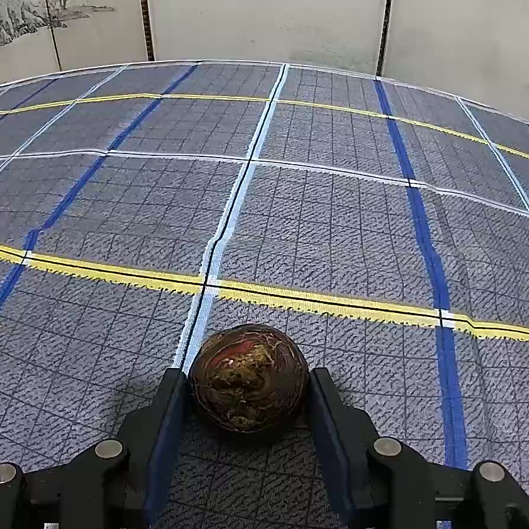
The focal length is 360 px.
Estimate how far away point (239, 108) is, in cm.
27.6
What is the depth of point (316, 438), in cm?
9.7
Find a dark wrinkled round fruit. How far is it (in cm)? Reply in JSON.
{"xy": [247, 371], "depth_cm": 10.4}
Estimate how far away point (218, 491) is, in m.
0.104
